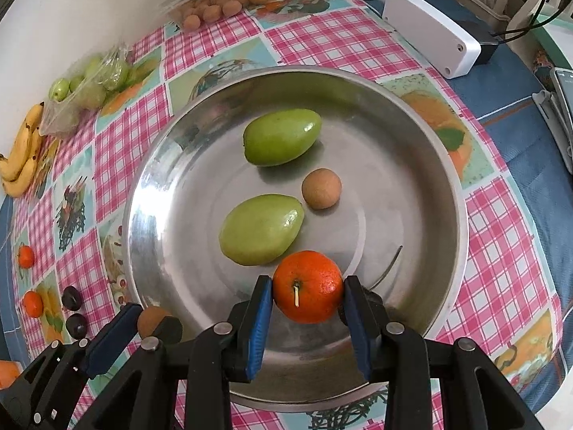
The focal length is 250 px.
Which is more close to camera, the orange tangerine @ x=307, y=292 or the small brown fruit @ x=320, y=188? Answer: the orange tangerine
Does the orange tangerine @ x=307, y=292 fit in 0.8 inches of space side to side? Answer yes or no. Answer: no
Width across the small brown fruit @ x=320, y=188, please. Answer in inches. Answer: ~1.0 inches
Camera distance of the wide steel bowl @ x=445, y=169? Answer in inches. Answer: ~5.0 inches
